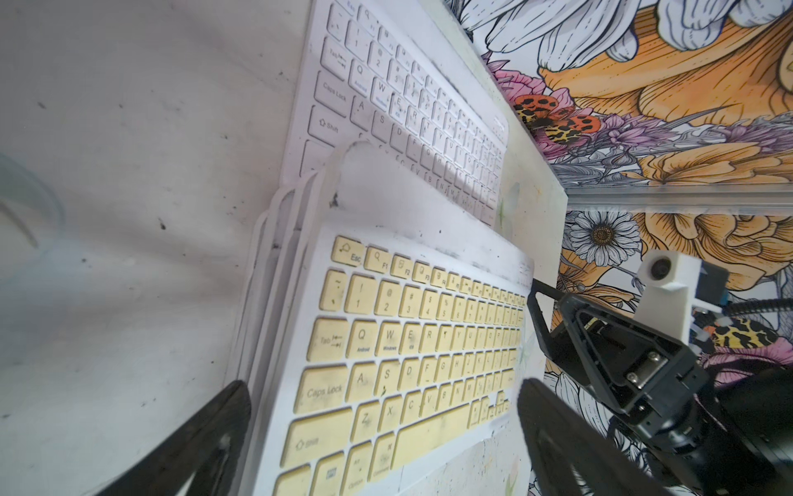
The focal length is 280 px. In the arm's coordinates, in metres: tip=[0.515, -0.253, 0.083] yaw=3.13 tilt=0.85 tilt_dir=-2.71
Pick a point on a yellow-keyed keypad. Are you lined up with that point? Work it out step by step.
Yellow-keyed keypad: pixel (407, 342)
Where the gripper would land if it went straight down: (354, 373)
Offset right in the picture ~ 0.031 m
Offset up in the picture ~ 0.000 m
Picture right, in the arm's axes = (cos(yaw), sin(yaw)) = (cos(3.13), sin(3.13)) = (-1.000, 0.012)
Picture up, in the arm's axes = (-sin(yaw), cos(yaw)) = (-0.012, -1.000)
Move = offset right * picture right + offset up * picture up = 0.031 * (-1.000, 0.012) + 0.000 * (-0.012, -1.000) = (-0.031, 0.000) m
Target = tip + move = (0.515, -0.253) + (-0.031, 0.000) = (0.484, -0.253) m
Length of the move = sqrt((-0.031)**2 + 0.000**2) = 0.031 m
Lined up (within 0.02 m)? 0.031 >= 0.02, so no
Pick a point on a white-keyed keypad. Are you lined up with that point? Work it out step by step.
White-keyed keypad: pixel (407, 108)
Where the gripper would land if it went straight down: (354, 373)
Offset right in the picture ~ 0.091 m
Offset up in the picture ~ 0.120 m
Picture right, in the arm's axes = (cos(yaw), sin(yaw)) = (cos(3.13), sin(3.13)) = (-1.000, 0.012)
Picture up, in the arm's axes = (-sin(yaw), cos(yaw)) = (-0.012, -1.000)
Move = offset right * picture right + offset up * picture up = 0.091 * (-1.000, 0.012) + 0.120 * (-0.012, -1.000) = (-0.092, -0.119) m
Target = tip + move = (0.515, -0.253) + (-0.092, -0.119) = (0.423, -0.372) m
Length of the move = sqrt((-0.092)**2 + (-0.119)**2) = 0.150 m
Lined up (within 0.02 m)? 0.150 >= 0.02, so no
